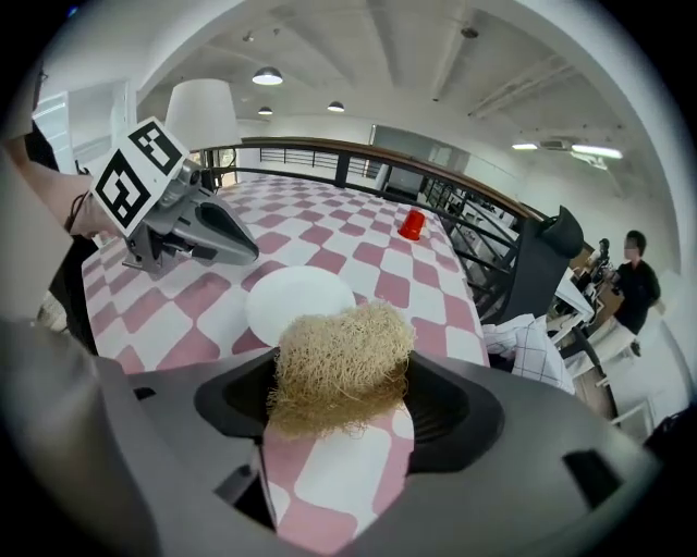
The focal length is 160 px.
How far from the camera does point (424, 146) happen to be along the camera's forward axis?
4.663 metres

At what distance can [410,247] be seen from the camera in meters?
0.441

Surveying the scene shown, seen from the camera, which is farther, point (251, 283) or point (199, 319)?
point (251, 283)

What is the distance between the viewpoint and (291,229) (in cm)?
41.1

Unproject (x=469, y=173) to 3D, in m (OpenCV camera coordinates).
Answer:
(4.390, -3.518, 4.379)

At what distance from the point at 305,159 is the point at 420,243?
23.349 feet

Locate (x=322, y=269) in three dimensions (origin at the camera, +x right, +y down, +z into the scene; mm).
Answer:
(-40, -10, 312)

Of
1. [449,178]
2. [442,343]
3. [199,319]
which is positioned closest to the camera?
[199,319]

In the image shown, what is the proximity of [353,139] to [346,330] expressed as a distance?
675.9cm

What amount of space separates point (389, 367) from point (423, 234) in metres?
0.561

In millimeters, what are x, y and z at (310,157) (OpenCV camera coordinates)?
(-1293, -4605, 5616)

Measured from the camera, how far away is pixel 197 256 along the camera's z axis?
0.149 metres

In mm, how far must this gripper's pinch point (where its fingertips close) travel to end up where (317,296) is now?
152

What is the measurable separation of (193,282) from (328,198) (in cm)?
58.0

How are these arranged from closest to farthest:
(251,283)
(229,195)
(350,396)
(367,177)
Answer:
(350,396)
(251,283)
(229,195)
(367,177)

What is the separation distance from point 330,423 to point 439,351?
21.3cm

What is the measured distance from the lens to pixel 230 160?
5.316 m

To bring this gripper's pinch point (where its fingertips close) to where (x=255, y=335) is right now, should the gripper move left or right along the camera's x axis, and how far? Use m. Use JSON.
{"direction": "left", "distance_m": 0.107}

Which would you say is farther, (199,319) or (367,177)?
(367,177)

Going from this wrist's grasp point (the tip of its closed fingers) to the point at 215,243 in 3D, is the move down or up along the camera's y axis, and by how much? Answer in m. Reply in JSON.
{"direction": "up", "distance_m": 0.087}

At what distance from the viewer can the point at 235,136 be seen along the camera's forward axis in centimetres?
29.7

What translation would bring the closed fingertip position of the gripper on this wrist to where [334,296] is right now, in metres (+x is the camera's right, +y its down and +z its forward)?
(-0.007, -0.018, 0.150)

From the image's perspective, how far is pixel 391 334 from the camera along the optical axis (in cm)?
8.0

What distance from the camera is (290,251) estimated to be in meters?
0.338

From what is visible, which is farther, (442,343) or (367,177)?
(367,177)

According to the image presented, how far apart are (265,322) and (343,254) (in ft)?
0.724

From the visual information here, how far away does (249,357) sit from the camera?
0.061m
